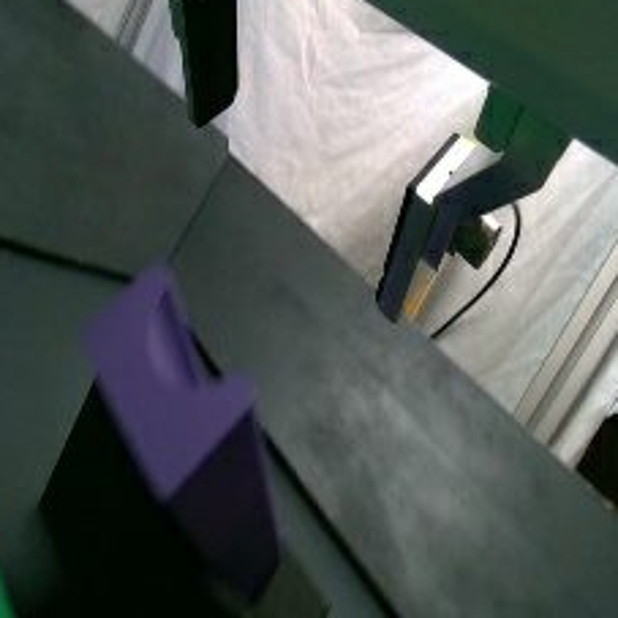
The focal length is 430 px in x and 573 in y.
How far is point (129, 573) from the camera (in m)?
0.180
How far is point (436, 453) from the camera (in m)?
0.400
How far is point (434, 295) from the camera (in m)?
0.583
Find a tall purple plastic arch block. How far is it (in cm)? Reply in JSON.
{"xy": [197, 442], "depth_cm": 12.5}
